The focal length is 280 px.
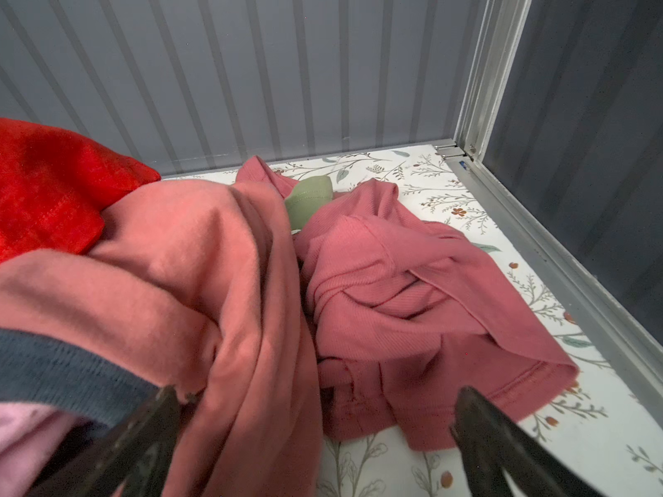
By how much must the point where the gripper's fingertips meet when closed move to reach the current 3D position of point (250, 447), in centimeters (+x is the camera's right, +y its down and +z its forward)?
(-2.5, 2.3, 1.1)

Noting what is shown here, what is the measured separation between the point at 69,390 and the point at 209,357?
0.043m

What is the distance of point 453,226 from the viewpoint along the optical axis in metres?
0.301

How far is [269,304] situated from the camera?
13.4 cm

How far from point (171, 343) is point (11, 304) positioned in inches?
1.85

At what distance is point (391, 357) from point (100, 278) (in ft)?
0.489

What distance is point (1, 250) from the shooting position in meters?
0.107

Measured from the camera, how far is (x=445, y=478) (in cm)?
16.1

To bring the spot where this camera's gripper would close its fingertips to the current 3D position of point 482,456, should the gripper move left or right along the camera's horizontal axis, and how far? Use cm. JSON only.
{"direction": "right", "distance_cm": 5.0}

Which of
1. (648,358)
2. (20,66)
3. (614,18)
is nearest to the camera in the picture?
(648,358)

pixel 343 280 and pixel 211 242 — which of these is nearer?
pixel 211 242

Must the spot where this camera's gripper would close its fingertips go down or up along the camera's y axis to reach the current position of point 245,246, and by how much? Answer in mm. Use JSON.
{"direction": "up", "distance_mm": 49}

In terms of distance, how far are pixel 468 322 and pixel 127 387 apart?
0.175 metres

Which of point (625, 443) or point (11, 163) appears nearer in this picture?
point (11, 163)

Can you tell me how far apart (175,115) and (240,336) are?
40.8 cm

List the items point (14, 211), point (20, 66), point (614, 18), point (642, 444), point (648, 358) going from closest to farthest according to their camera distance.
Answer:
point (14, 211) < point (642, 444) < point (648, 358) < point (614, 18) < point (20, 66)

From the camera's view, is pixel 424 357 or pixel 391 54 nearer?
pixel 424 357

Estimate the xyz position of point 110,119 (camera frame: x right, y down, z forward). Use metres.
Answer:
(-0.326, -0.179, 0.391)

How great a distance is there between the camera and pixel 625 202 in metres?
0.263

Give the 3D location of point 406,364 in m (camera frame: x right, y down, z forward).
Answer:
(0.047, 0.069, 0.181)

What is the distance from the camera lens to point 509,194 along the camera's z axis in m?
0.402

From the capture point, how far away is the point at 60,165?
13.4 cm

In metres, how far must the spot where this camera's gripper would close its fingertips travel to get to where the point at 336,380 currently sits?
0.083

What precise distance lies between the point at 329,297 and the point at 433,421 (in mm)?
91

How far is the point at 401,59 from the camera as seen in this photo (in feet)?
1.279

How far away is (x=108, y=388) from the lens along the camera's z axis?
0.084 metres

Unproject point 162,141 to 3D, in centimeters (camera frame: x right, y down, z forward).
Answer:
(-26.5, -15.7, 42.1)
